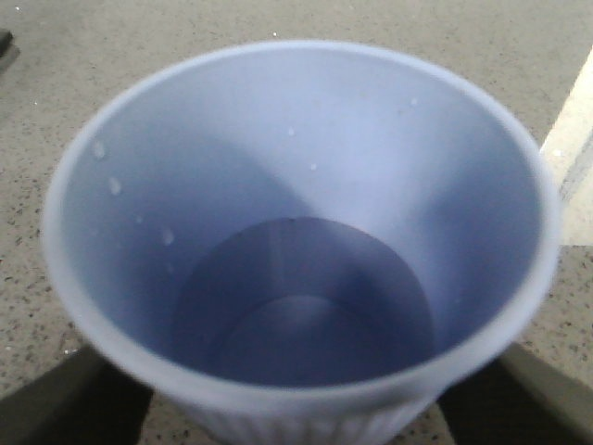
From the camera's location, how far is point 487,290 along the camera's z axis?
0.085m

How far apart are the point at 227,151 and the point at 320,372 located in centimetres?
7.8

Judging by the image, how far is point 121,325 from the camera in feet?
0.273

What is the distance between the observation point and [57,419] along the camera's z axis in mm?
69

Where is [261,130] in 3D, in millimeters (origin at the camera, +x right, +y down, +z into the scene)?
(-10, -21, 118)

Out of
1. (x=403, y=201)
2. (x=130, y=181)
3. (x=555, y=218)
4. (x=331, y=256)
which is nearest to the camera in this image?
(x=555, y=218)

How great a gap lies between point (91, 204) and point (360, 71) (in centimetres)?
6.4

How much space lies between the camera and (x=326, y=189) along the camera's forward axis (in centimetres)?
13.1

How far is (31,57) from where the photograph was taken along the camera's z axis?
309 millimetres

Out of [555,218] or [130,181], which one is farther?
[130,181]

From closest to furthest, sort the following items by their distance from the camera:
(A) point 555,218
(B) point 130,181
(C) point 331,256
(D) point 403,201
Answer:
(A) point 555,218
(B) point 130,181
(D) point 403,201
(C) point 331,256

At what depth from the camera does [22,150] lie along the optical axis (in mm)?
245

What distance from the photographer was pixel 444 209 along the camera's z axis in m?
0.104

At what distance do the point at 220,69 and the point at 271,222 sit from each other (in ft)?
0.169

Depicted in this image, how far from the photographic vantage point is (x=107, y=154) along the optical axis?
0.088 meters

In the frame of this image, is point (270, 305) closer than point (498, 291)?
No

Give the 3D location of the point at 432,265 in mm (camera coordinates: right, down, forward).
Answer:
(33, 13, 115)

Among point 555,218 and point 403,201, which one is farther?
point 403,201

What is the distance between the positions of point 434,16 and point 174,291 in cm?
30.9

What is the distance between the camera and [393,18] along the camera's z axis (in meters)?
0.342

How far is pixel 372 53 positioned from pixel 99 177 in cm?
6.3

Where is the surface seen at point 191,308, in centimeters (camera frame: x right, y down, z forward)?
(-3.1, 2.7, 12.9)

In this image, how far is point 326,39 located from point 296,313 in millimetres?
228
